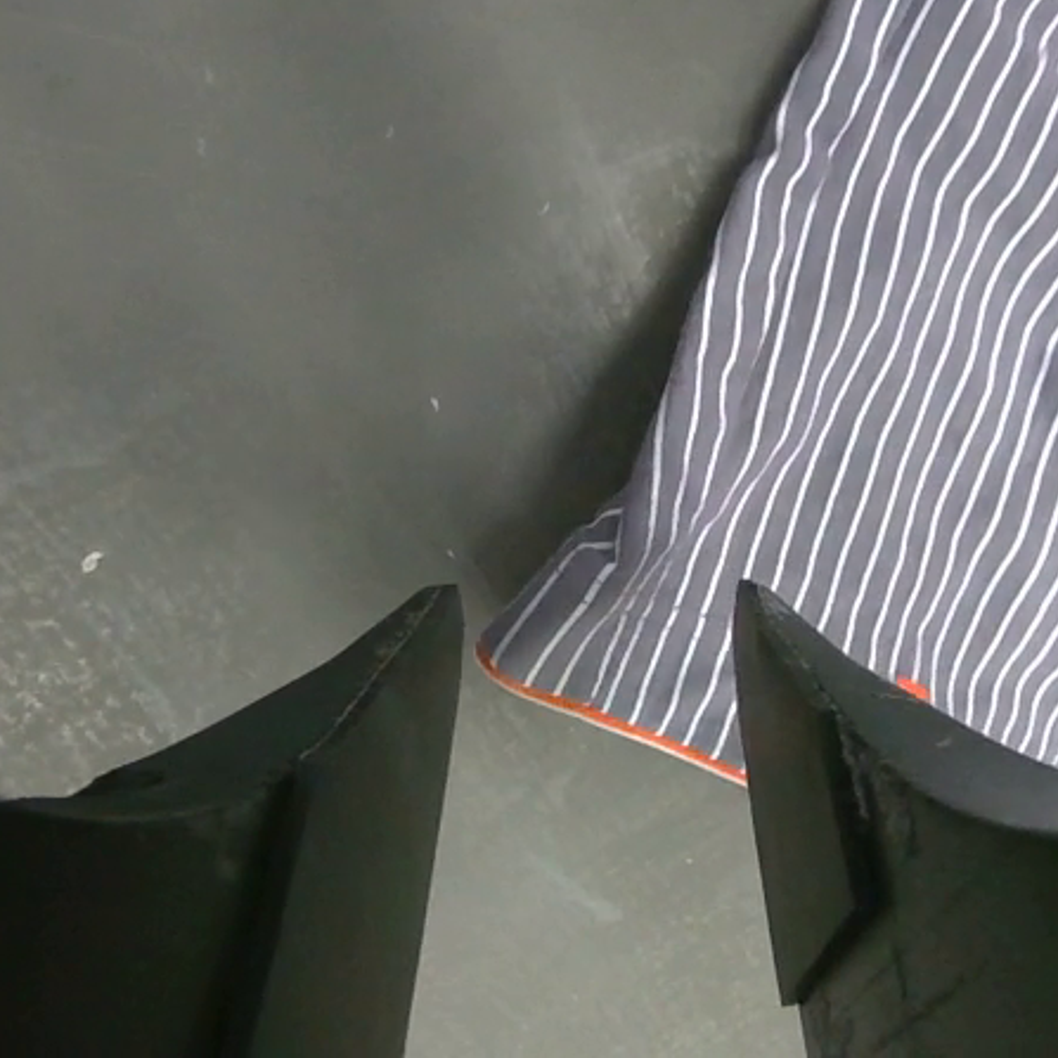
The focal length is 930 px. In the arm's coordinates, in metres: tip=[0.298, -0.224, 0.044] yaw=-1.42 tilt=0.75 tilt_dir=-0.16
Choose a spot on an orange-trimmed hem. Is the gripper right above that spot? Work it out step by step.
Orange-trimmed hem: pixel (588, 713)
Spot straight below the gripper: (556, 570)
Error right in the picture ≈ 0.005 m
Error up in the picture ≈ -0.029 m
Picture right, in the arm's axes = (cos(yaw), sin(yaw)) = (cos(-1.42), sin(-1.42)) = (0.150, -0.989)
Picture up, in the arm's axes = (-sin(yaw), cos(yaw)) = (0.989, 0.150)
Move = error right * picture right + error up * picture up = 0.005 * (0.150, -0.989) + (-0.029) * (0.989, 0.150) = (-0.028, -0.009) m
Target = tip + move = (0.298, -0.224) + (-0.028, -0.009) = (0.270, -0.233) m
Length of the move = sqrt((-0.028)^2 + (-0.009)^2) = 0.029 m
Lined up (within 0.02 m)? 0.029 >= 0.02, so no
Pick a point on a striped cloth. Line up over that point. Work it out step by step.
Striped cloth: pixel (997, 405)
Spot straight below the gripper: (556, 570)
Error right in the picture ≈ 0.095 m
Error up in the picture ≈ 0.028 m
Picture right, in the arm's axes = (cos(yaw), sin(yaw)) = (cos(-1.42), sin(-1.42)) = (0.150, -0.989)
Picture up, in the arm's axes = (-sin(yaw), cos(yaw)) = (0.989, 0.150)
Move = error right * picture right + error up * picture up = 0.095 * (0.150, -0.989) + 0.028 * (0.989, 0.150) = (0.042, -0.090) m
Target = tip + move = (0.298, -0.224) + (0.042, -0.090) = (0.340, -0.314) m
Length of the move = sqrt(0.042^2 + (-0.090)^2) = 0.099 m
Lined up before the move (within 0.02 m)? 0.099 >= 0.02, so no
